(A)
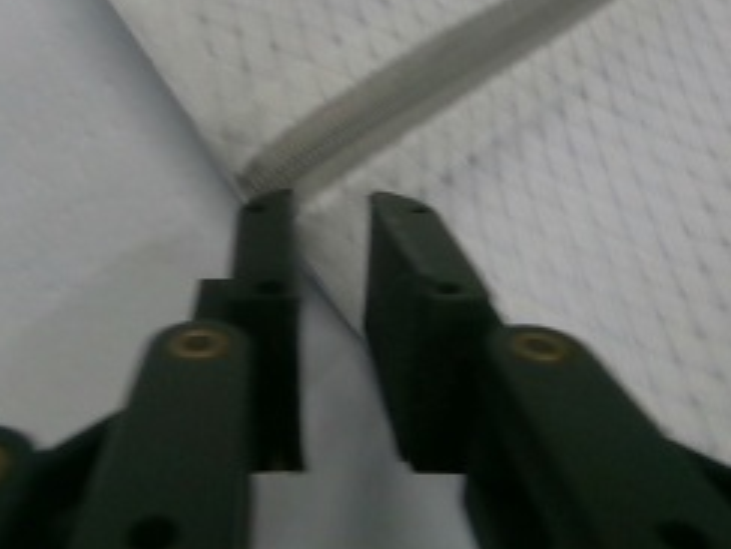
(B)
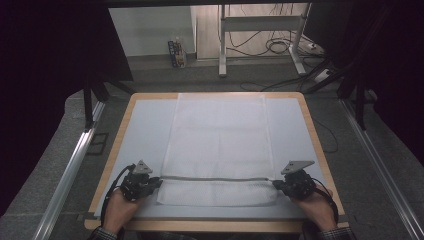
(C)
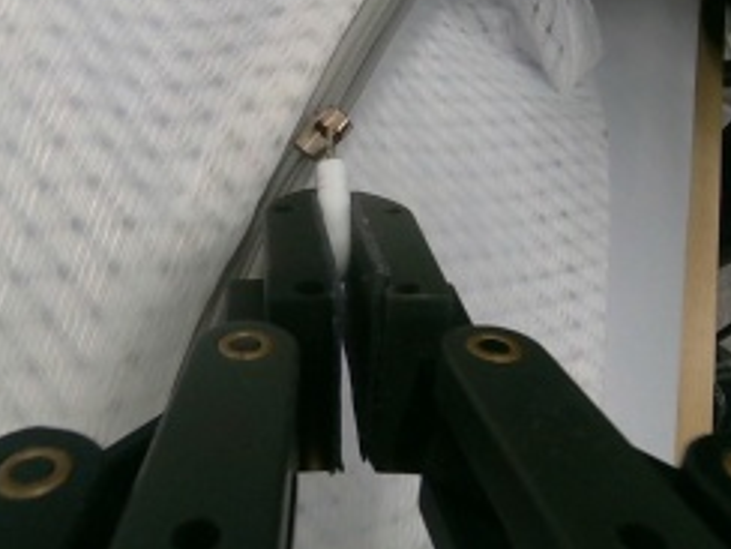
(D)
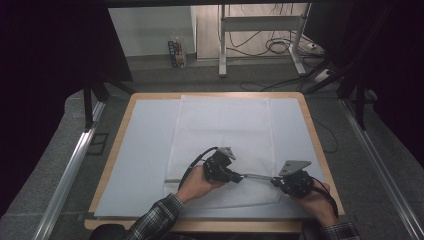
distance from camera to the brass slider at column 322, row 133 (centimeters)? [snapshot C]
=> 13.9 centimetres
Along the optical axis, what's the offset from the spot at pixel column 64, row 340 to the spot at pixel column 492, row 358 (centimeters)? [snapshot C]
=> -4.2 centimetres
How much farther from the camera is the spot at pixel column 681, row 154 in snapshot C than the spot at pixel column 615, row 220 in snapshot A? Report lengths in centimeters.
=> 9.2 centimetres
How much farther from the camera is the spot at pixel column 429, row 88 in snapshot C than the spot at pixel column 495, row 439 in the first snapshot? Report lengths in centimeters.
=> 10.3 centimetres
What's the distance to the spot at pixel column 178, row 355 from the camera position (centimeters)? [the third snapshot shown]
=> 12.6 centimetres
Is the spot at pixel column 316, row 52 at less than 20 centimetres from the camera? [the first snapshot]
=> Yes
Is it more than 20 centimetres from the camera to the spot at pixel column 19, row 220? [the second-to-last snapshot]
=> No
